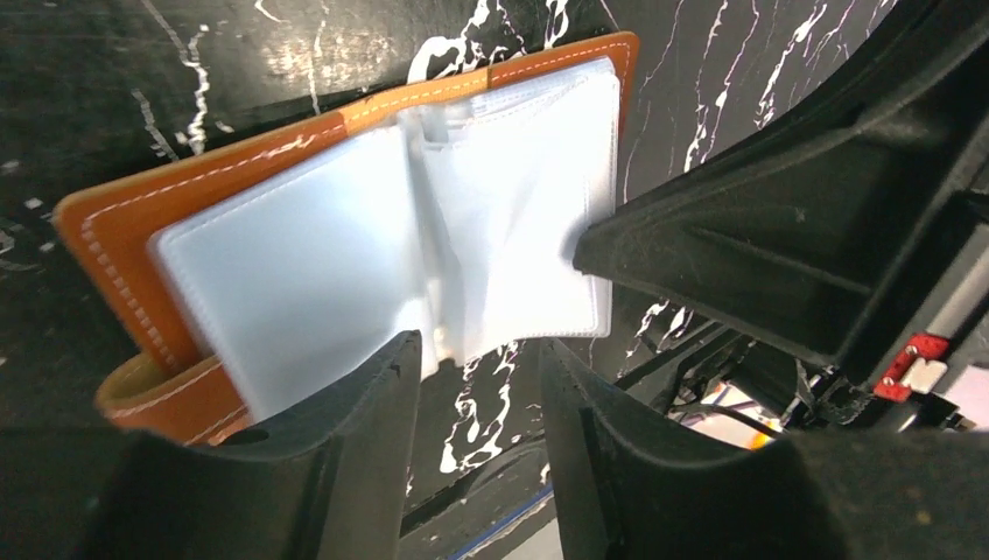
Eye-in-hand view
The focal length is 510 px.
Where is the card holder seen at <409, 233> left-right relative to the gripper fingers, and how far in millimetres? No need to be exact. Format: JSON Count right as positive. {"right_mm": -20}
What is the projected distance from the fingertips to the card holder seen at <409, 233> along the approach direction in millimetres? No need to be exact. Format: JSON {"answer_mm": 23}
